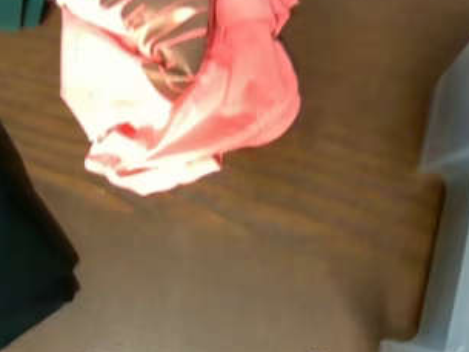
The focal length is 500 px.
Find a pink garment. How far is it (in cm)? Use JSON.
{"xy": [163, 137], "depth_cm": 27.7}
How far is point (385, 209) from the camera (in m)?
0.297
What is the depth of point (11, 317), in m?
0.272
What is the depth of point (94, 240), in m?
0.306
